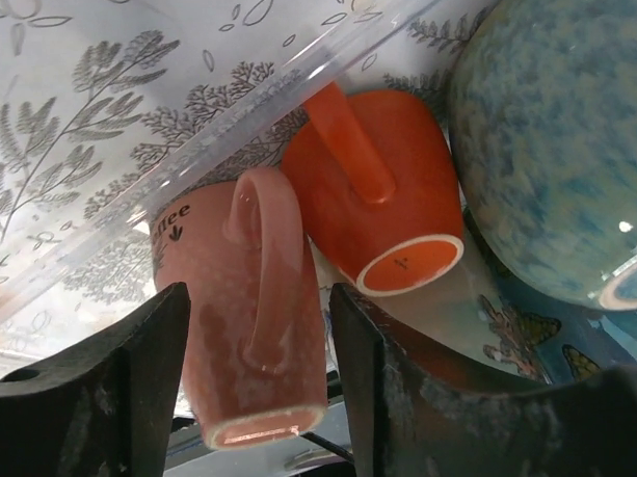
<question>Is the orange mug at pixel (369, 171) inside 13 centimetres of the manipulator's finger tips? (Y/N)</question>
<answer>Y</answer>
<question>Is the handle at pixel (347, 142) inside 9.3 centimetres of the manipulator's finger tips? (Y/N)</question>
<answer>Y</answer>
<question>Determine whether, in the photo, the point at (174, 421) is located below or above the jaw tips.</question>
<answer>below</answer>
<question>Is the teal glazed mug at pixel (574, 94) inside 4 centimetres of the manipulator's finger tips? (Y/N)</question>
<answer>N</answer>
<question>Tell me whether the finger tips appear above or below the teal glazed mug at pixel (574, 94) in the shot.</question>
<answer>below</answer>
